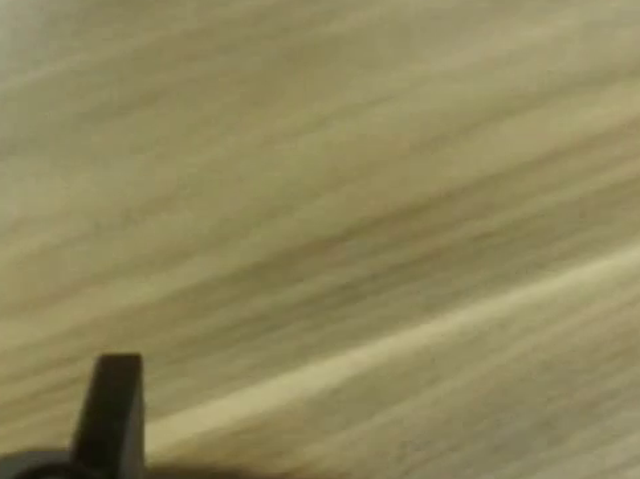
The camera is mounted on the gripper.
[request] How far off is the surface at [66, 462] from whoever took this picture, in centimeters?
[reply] 11.5 cm
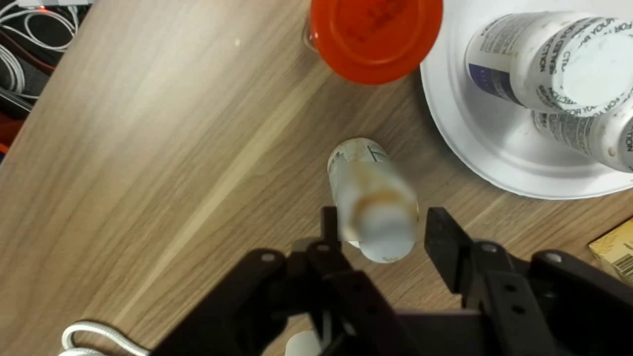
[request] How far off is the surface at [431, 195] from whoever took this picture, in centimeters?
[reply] 26.5 cm
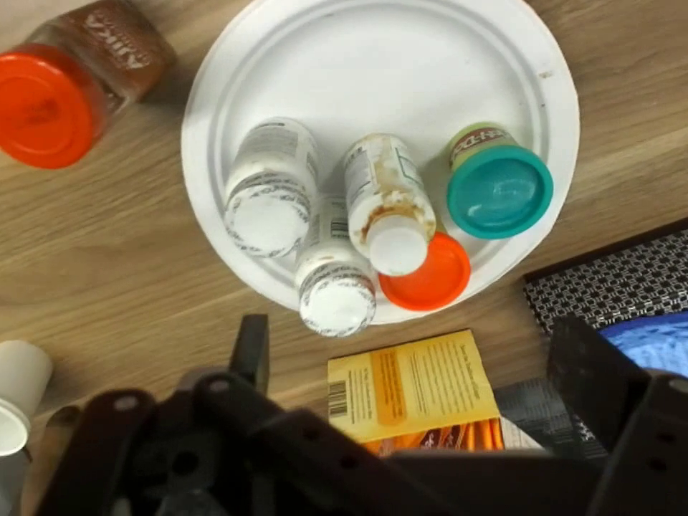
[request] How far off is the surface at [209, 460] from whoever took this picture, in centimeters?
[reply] 11.2 cm
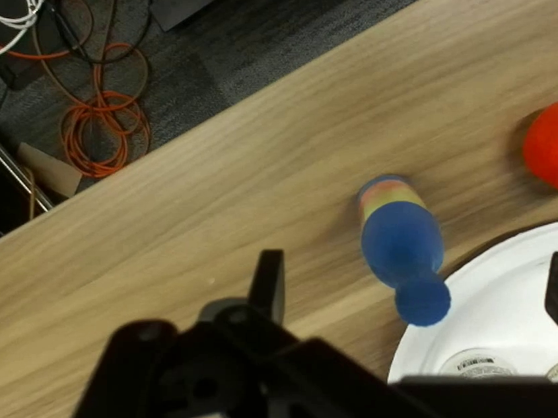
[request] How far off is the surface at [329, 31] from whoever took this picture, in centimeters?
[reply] 124.1 cm
